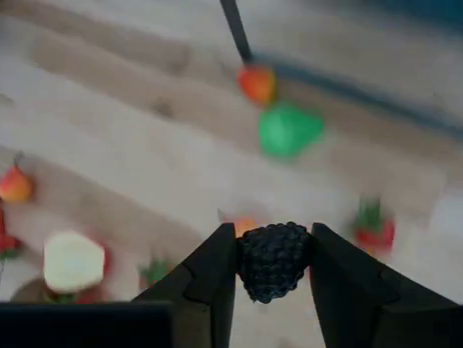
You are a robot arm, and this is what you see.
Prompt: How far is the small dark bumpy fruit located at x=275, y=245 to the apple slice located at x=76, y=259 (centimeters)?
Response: 26.2

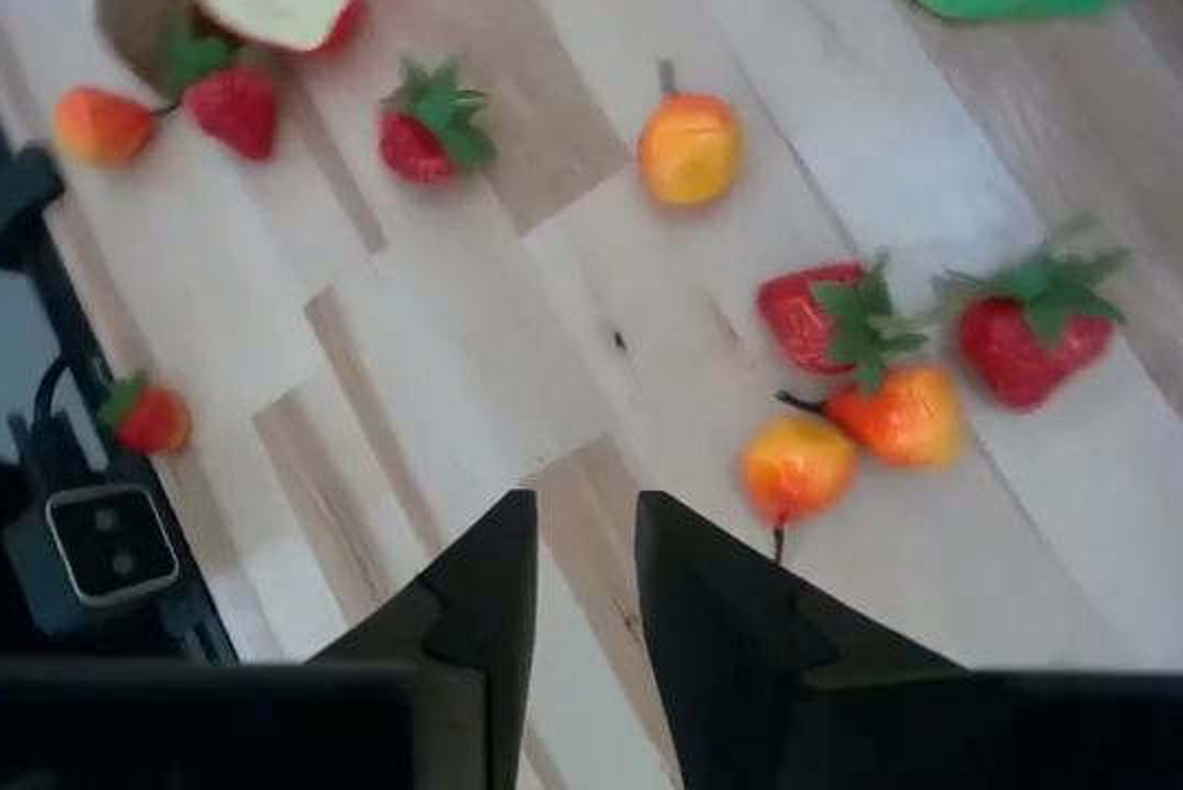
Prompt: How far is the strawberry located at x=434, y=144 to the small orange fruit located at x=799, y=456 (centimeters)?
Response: 15.0

